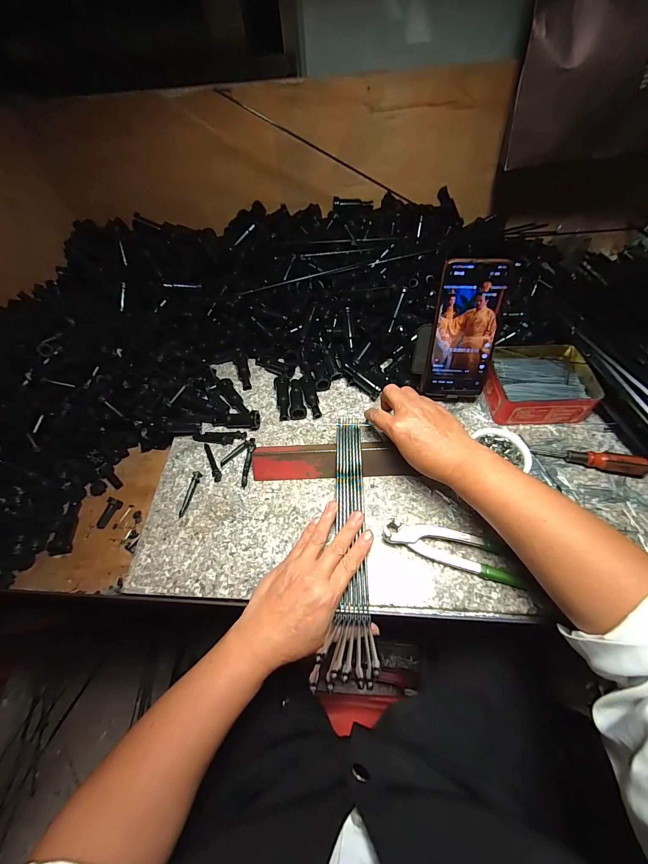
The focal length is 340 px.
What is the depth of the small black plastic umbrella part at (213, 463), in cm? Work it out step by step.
Edges: (206, 443), (219, 481)
Real span ≈ 5.4 cm
Span in pixels = √((219 - 206)² + (481 - 443)²) = 40 px
Distance = focal length × real span / span in pixels = 340 × 5.4 / 40 = 45.9 cm
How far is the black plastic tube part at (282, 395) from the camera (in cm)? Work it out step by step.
Edges: (281, 375), (281, 421)
Real span ≈ 6.5 cm
Span in pixels = 421 - 375 = 46 px
Distance = focal length × real span / span in pixels = 340 × 6.5 / 46 = 48.0 cm
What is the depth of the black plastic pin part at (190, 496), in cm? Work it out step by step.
Edges: (198, 471), (181, 518)
Real span ≈ 6.3 cm
Span in pixels = √((198 - 181)² + (518 - 471)²) = 50 px
Distance = focal length × real span / span in pixels = 340 × 6.3 / 50 = 42.8 cm
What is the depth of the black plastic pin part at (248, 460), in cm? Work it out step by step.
Edges: (246, 439), (245, 488)
Real span ≈ 6.3 cm
Span in pixels = √((246 - 245)² + (488 - 439)²) = 49 px
Distance = focal length × real span / span in pixels = 340 × 6.3 / 49 = 43.7 cm
